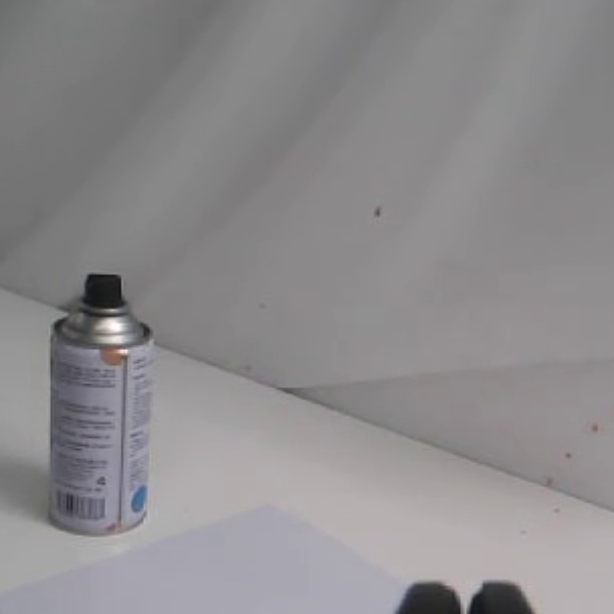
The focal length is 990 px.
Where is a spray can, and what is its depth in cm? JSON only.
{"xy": [101, 348], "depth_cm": 57.8}
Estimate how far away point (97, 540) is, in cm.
62.7
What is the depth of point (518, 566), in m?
0.679
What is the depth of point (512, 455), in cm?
81.1
